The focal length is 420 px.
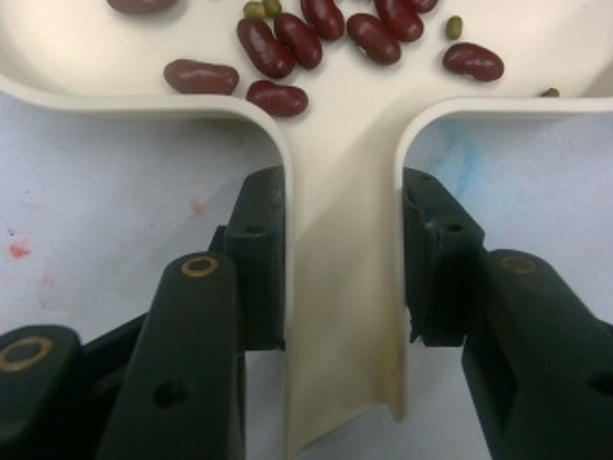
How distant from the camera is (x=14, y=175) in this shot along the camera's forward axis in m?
0.10

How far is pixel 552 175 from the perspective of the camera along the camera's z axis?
0.363ft

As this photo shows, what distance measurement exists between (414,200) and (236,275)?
0.130 feet

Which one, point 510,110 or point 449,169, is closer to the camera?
point 510,110

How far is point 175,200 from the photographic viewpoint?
107 millimetres

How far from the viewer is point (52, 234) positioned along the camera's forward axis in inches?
4.17

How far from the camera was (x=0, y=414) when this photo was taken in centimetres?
4.6

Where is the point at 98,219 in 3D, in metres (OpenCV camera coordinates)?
(-0.053, -0.003, 0.106)

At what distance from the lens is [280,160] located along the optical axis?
101 millimetres

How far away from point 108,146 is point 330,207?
58 millimetres

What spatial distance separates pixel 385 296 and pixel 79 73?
0.09m

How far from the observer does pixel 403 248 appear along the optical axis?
9.1 centimetres

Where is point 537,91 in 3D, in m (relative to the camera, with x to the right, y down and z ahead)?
(0.062, -0.037, 0.110)

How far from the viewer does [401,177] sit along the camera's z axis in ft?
0.31

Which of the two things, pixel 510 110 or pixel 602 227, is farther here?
pixel 602 227

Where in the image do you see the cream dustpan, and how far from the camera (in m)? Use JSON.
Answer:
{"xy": [345, 181], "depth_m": 0.101}

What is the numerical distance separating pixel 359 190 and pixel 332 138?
1.4 cm
